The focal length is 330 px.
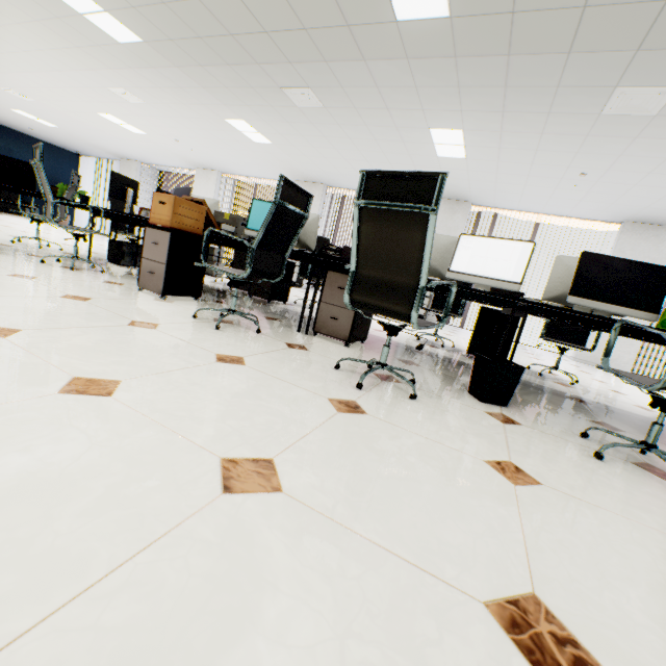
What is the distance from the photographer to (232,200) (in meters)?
11.9

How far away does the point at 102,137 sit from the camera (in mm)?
10203

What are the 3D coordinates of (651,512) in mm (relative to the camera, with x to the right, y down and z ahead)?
(1248, 702, 1303)

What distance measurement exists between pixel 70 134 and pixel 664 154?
14.9m

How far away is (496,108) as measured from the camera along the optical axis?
407 cm

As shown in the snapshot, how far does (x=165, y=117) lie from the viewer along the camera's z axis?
708cm

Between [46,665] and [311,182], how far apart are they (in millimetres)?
10317

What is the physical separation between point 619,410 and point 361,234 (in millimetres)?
3082

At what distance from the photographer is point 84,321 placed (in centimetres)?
200

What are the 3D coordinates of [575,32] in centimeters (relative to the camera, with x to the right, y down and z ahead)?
(203, -251, 278)

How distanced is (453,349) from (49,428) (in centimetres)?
438

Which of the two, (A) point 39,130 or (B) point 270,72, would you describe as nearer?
(B) point 270,72

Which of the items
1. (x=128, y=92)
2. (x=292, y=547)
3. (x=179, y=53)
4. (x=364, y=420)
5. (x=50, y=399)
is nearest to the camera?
(x=292, y=547)

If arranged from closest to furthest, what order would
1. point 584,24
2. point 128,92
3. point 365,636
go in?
point 365,636 < point 584,24 < point 128,92

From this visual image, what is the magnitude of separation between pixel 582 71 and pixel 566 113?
29.9 inches

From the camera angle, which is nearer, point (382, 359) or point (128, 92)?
point (382, 359)

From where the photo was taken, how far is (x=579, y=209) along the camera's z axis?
6.75 meters

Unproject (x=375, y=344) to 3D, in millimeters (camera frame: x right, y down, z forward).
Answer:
(441, 125, 3486)

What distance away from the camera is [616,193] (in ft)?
18.3

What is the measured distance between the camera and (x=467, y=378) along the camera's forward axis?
2941 millimetres

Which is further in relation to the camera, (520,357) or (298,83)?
(520,357)

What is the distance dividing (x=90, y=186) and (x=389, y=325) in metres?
18.1

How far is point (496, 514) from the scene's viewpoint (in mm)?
1050
